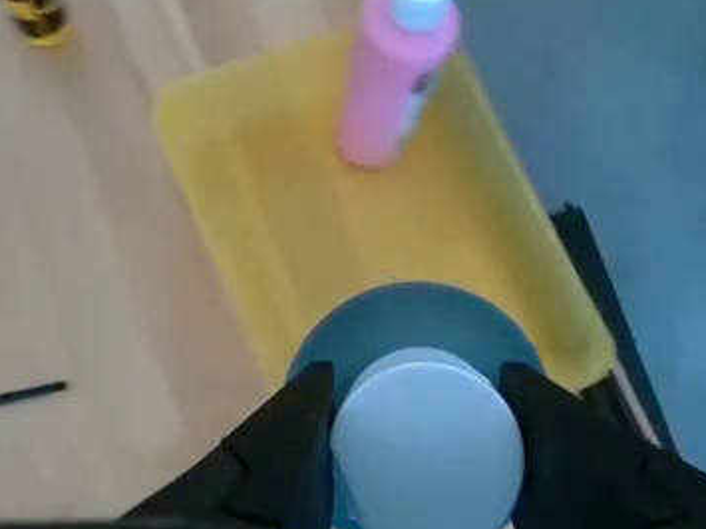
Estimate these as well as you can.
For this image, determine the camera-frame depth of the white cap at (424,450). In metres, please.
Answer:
Roughly 0.09 m.
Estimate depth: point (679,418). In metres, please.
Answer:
Somewhere near 1.34 m.
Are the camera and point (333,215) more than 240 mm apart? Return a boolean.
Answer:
True
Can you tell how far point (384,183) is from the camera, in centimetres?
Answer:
Close to 44 cm.
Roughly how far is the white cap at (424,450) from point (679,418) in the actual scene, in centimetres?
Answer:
roughly 146 cm
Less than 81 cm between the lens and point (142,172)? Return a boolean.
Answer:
True
